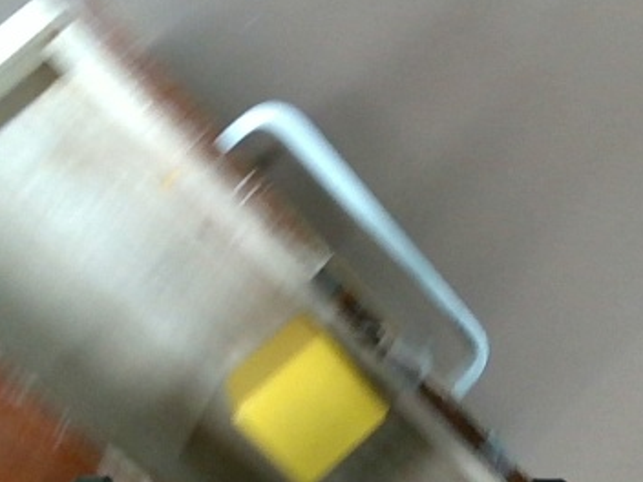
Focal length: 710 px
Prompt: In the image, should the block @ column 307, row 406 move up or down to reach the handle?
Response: up

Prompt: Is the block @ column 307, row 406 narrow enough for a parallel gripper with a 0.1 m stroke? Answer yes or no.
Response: yes

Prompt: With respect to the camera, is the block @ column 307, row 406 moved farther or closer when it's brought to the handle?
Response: farther

